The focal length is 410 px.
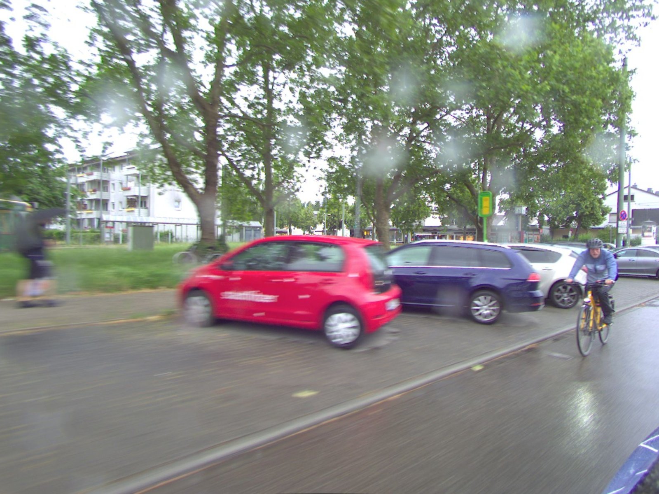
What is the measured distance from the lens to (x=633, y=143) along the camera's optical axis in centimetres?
2595

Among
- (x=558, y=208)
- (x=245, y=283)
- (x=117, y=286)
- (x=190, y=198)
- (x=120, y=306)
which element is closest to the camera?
(x=245, y=283)

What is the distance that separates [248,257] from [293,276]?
0.91 meters

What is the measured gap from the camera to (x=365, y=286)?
547 centimetres

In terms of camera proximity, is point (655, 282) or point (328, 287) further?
point (655, 282)

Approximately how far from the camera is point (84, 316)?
21.3 feet

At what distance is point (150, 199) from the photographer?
173 ft

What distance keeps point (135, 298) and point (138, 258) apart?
8.81 metres

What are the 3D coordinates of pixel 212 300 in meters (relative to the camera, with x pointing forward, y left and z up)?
(6.33, 1.82, -0.80)

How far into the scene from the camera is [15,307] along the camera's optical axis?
6.92m

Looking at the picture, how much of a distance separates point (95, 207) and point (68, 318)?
62625mm

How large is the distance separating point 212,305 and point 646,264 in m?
20.1

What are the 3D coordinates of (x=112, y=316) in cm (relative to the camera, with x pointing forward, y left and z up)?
(656, 350, -108)

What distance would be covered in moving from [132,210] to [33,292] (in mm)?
49091

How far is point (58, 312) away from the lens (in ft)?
22.1

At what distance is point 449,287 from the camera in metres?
7.77

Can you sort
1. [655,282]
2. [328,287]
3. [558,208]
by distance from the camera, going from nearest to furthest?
[328,287], [655,282], [558,208]

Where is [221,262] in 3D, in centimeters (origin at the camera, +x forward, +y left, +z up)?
(625, 165, -23)

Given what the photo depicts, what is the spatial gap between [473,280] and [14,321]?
7518 mm

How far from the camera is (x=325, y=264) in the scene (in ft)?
19.0

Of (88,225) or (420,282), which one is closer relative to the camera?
(420,282)

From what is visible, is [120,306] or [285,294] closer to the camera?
[285,294]

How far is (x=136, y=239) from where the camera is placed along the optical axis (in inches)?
940
